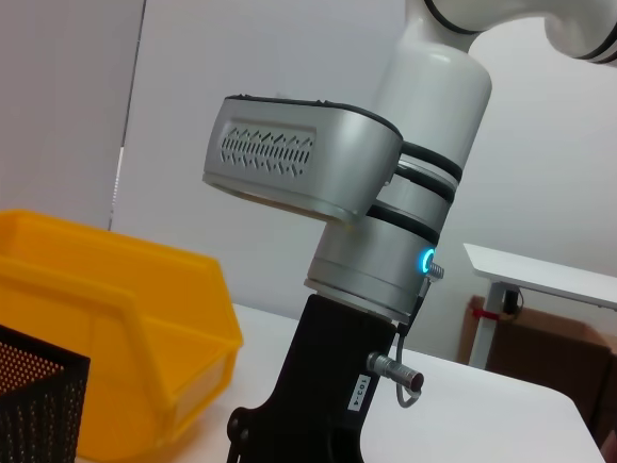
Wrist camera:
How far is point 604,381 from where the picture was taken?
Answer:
2.33 m.
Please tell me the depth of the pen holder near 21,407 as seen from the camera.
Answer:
0.27 m.
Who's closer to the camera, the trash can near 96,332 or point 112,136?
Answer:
The trash can near 96,332.
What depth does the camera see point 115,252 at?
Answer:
0.52 m.
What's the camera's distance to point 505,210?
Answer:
2.50 m.
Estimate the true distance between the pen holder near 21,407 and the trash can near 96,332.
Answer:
0.13 m.
